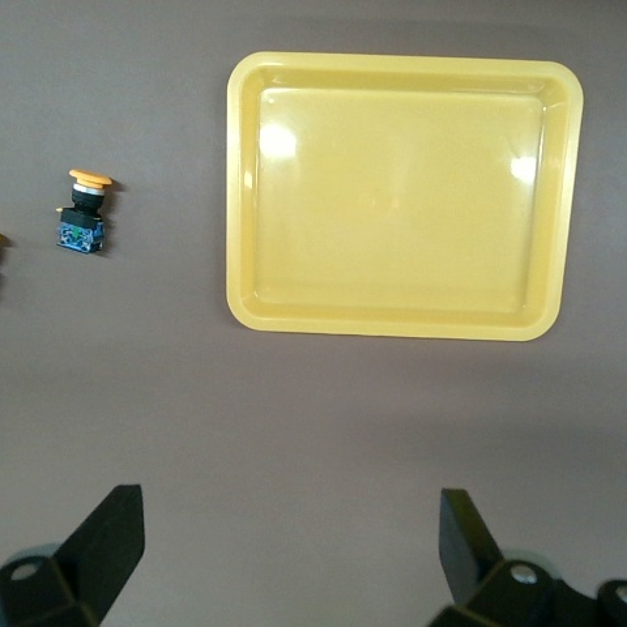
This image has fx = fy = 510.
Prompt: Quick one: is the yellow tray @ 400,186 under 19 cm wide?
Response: no

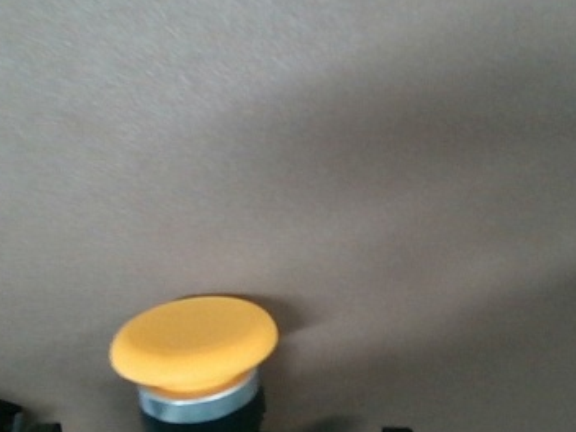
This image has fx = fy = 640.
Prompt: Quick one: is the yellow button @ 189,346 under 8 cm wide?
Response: yes

